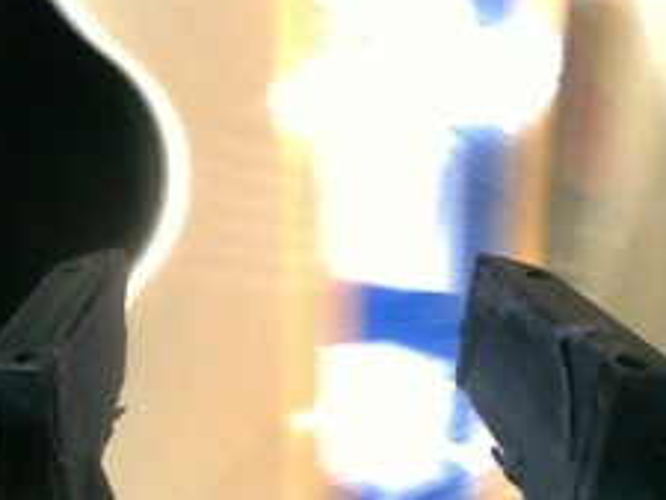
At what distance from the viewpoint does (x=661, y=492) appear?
6.9 cm

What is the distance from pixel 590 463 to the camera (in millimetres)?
74

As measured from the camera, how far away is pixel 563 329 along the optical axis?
0.261 feet

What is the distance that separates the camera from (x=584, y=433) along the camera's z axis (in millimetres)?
74

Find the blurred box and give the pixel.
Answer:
(404,214)
